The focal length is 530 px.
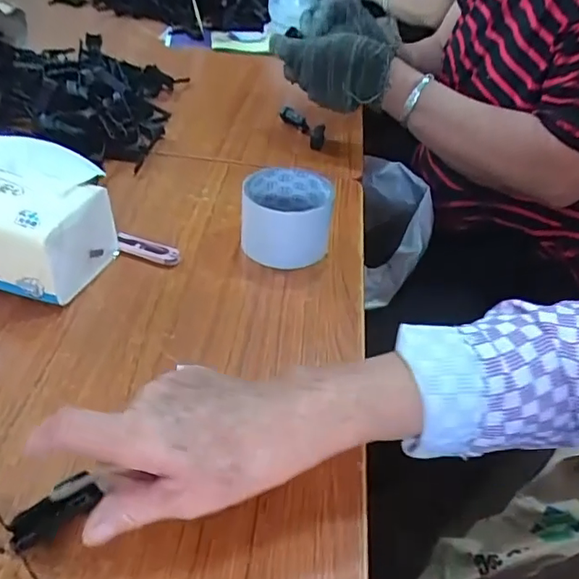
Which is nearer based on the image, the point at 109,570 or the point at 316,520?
the point at 109,570

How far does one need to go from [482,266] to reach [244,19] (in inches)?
32.34

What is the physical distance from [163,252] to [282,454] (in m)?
0.265

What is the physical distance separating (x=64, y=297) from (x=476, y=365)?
0.308m

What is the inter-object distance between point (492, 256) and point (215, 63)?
0.598 metres

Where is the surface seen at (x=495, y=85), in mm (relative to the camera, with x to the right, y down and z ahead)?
(244, -241, 630)

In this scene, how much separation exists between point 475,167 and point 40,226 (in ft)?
1.471

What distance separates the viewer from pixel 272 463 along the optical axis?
269 mm

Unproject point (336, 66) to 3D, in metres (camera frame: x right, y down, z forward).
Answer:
(0.056, -0.264, 0.629)

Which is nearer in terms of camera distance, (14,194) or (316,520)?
(316,520)

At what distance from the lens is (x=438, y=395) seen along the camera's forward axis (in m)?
0.294

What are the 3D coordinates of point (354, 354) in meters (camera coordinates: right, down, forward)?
(0.050, 0.050, 0.411)

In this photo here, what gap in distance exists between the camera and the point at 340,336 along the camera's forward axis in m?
0.427

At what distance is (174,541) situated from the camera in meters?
0.292

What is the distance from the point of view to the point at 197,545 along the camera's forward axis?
11.49 inches

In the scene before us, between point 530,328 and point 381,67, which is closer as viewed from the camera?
point 530,328

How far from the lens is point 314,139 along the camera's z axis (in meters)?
0.658

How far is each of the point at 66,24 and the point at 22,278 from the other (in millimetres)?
900

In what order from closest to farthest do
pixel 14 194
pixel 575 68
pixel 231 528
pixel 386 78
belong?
pixel 231 528
pixel 14 194
pixel 575 68
pixel 386 78

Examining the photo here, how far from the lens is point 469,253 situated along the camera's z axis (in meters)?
0.687

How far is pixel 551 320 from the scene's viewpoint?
0.320m

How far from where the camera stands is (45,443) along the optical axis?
0.267m

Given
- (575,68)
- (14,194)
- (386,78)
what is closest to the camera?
(14,194)
